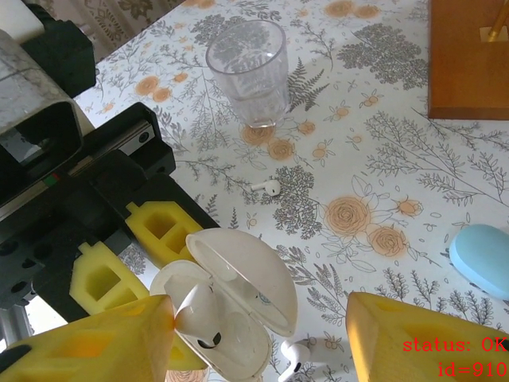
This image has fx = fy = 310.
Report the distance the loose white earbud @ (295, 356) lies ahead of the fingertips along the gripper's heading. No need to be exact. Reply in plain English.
87 mm.

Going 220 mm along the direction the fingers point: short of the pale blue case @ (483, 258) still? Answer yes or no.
No.

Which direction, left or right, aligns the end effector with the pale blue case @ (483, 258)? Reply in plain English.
Right, I think.

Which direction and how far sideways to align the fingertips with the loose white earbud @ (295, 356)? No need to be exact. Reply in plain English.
My estimate is 28 mm right.

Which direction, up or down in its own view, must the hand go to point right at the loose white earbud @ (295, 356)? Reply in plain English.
Down in the wrist-cam view.

